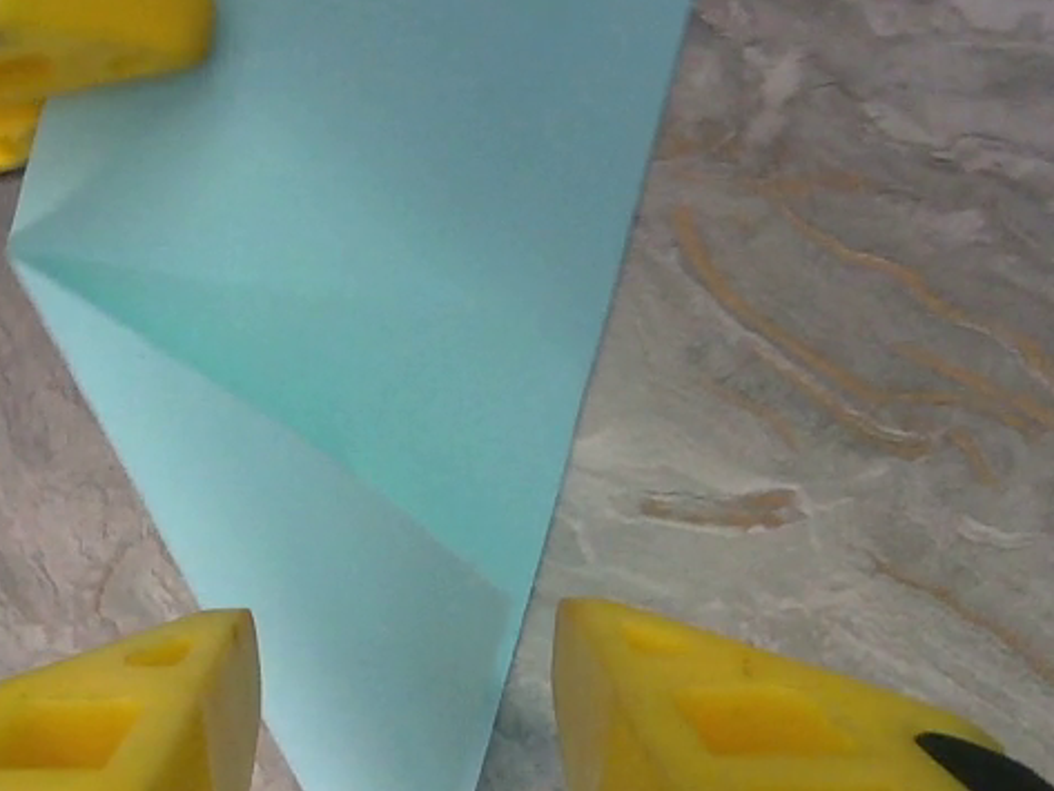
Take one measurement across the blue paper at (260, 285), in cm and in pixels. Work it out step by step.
Real span: about 9.8 cm
Edge pixels: (19, 219), (586, 375)
Apparent span = sqrt((586 - 19)^2 + (375 - 219)^2) = 588 px
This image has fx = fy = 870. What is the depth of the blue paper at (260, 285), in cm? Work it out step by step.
Distance from the camera = focal length * real span / apparent span = 870 * 9.8 / 588 = 14.5 cm
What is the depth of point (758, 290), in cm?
14.1
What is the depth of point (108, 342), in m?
0.140
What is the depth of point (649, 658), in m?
0.077
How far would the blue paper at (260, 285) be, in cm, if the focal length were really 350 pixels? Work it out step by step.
Distance from the camera = focal length * real span / apparent span = 350 * 9.8 / 588 = 5.8 cm
